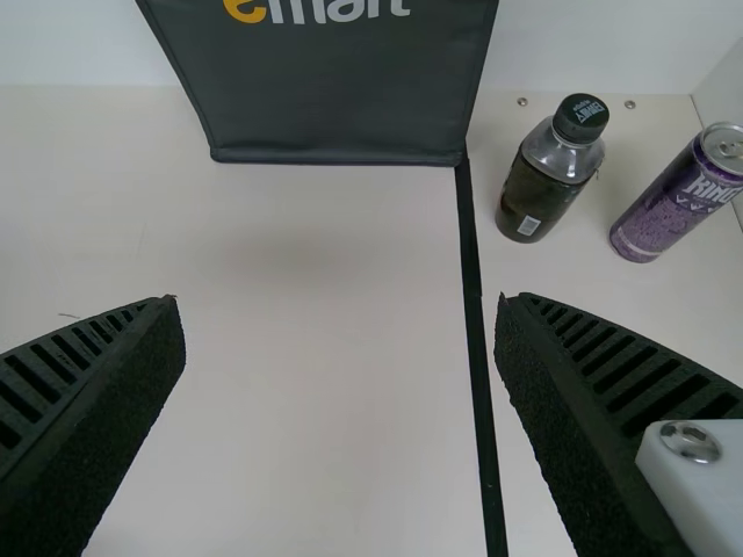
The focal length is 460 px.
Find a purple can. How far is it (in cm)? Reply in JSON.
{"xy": [679, 197], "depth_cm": 39.6}
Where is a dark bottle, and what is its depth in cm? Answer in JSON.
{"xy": [549, 174], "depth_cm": 39.5}
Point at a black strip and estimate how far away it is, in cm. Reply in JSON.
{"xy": [475, 280], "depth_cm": 48.1}
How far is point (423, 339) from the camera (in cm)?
45.2
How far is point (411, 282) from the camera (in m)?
0.48
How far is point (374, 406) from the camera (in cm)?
42.4
